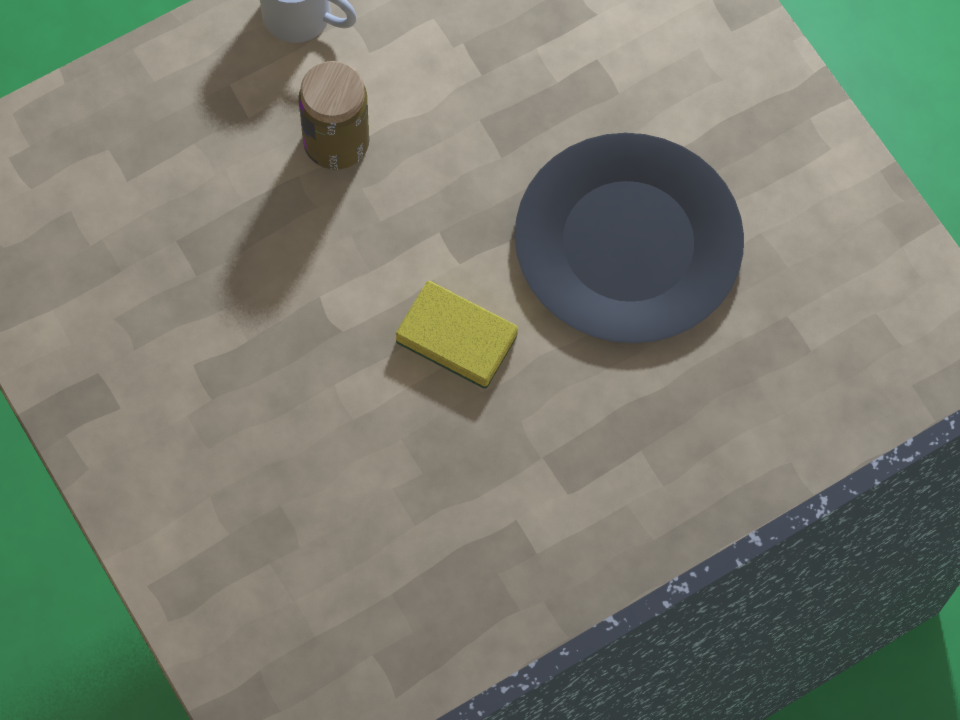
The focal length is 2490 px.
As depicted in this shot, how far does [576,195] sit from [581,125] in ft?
0.272

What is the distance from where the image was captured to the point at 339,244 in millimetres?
2526

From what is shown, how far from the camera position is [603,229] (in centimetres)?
253.3

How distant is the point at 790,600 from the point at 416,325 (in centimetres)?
46.2

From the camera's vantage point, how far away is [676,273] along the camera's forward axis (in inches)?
99.10

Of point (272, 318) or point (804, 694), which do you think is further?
point (804, 694)

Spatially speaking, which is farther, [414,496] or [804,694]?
[804,694]

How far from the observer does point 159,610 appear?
2385 mm

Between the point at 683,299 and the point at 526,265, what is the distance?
0.161 meters

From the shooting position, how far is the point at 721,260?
2514mm

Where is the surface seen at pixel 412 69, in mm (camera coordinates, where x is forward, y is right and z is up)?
(2599, -70, 303)

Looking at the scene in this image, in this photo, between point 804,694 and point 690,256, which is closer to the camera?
point 690,256

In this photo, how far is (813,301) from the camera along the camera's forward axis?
251.4 cm

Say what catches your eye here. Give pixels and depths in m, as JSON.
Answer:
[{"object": "sponge", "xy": [456, 334], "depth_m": 2.467}]

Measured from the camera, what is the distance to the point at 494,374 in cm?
247.4

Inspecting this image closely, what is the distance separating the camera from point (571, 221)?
2.536 meters

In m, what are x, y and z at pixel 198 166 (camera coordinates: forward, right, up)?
(2.554, -0.288, 0.198)

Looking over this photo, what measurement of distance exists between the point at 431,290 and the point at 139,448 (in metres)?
0.327
